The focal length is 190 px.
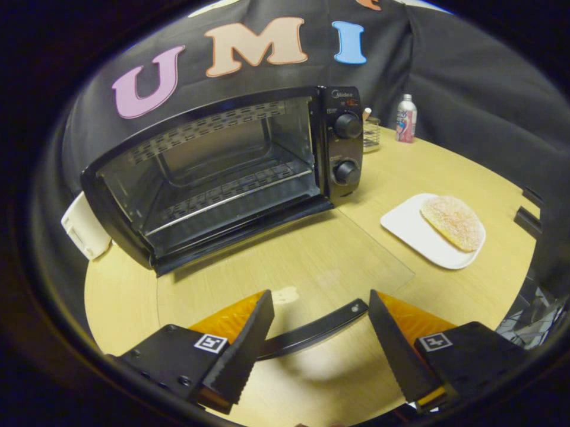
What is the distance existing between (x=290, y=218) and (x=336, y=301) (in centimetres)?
13.5

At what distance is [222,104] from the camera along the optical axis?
15.5 centimetres

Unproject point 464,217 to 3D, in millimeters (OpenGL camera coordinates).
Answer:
(251, -3, -189)

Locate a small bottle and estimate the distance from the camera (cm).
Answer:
(405,118), 44.8 cm

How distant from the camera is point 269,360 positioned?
0.128 metres

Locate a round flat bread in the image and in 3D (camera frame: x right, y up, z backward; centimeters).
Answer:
(453,222), at (22.8, -1.2, -19.2)

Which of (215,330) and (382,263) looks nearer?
(215,330)

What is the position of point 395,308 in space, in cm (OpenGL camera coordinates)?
(6.7, -7.1, -9.6)

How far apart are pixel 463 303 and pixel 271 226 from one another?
0.831 ft

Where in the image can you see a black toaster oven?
(225, 172)

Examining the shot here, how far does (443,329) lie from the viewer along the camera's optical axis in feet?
0.188

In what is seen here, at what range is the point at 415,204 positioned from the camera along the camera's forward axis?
0.254m

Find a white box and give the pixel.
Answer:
[85,228]

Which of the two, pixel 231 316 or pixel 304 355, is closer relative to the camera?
pixel 231 316

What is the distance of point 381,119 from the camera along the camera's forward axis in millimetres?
746

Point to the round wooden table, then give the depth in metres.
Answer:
(475, 178), 0.292 metres

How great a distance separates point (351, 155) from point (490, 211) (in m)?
0.287

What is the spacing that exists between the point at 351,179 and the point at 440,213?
0.479 feet

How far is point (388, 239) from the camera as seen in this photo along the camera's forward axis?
0.220 metres

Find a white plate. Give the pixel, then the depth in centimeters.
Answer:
(410,228), 21.9 centimeters

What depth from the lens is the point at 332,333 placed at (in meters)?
0.139

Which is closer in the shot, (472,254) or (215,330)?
(215,330)

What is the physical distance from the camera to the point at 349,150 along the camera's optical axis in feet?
0.776
